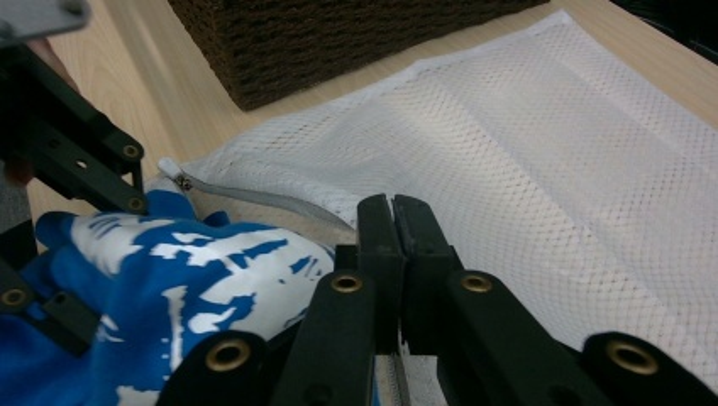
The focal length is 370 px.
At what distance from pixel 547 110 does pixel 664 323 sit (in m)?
0.180

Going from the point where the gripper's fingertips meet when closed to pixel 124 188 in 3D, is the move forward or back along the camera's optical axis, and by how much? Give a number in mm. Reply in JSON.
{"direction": "forward", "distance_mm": 33}

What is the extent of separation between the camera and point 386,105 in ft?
1.009

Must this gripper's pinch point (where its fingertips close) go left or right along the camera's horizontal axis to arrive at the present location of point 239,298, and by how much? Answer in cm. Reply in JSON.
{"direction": "left", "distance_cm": 4.4}

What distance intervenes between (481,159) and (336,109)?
0.408ft

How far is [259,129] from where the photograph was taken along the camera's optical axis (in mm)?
292

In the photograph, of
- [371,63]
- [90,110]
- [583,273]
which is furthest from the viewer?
[371,63]

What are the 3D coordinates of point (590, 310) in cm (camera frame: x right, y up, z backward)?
(14.4, -6.6, -22.6)

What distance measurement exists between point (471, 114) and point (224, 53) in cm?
19.6

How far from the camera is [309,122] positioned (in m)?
0.299

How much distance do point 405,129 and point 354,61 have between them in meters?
0.079

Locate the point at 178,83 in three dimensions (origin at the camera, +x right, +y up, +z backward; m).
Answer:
(-0.156, 0.105, -0.319)

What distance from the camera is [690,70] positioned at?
361 millimetres

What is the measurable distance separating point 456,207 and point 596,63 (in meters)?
0.228

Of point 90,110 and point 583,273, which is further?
point 583,273

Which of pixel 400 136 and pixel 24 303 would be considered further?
pixel 400 136

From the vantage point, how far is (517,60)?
34.5 centimetres

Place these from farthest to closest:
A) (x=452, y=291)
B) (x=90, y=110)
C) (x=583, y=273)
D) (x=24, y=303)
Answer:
(x=583, y=273)
(x=90, y=110)
(x=24, y=303)
(x=452, y=291)

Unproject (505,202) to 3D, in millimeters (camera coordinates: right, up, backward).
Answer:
(107, 1, -264)

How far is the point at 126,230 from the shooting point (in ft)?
0.388

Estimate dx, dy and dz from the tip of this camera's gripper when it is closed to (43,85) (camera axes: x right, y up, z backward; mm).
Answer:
(-125, 52, -23)

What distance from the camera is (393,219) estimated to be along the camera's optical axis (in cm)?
10.6

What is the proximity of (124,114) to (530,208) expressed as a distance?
1.068ft

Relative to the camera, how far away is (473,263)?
23.8cm

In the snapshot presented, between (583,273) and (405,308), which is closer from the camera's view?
(405,308)

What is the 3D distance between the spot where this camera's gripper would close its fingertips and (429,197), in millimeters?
157

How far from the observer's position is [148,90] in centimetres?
31.3
